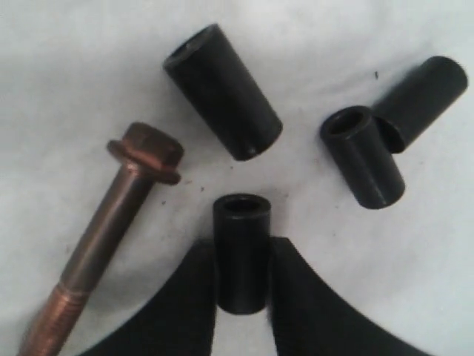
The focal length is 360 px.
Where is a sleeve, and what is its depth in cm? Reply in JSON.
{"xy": [241, 223], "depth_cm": 10.1}
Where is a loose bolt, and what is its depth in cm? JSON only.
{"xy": [110, 229], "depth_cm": 9.5}
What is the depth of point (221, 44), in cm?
9.1
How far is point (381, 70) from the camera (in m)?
0.131
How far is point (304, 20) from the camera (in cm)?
11.4
